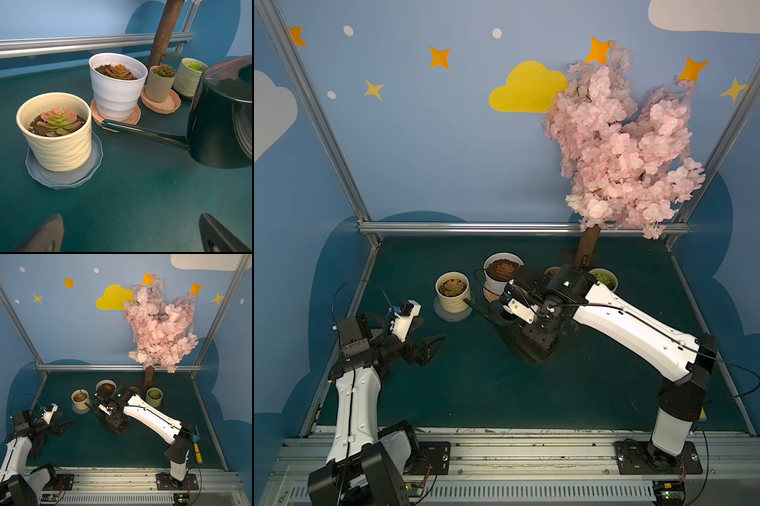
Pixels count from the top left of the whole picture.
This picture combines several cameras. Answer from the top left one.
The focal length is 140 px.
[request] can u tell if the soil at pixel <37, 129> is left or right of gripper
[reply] left
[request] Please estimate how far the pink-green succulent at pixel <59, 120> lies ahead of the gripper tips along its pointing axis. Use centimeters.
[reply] 15.3 centimeters
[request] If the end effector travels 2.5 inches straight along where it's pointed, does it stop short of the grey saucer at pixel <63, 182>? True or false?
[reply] true
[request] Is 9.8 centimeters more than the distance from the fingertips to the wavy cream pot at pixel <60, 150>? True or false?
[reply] false
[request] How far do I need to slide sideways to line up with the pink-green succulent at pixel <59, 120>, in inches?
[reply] left by 4.7 inches
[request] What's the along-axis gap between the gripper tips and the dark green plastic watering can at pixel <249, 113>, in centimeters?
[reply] 8.5 centimeters
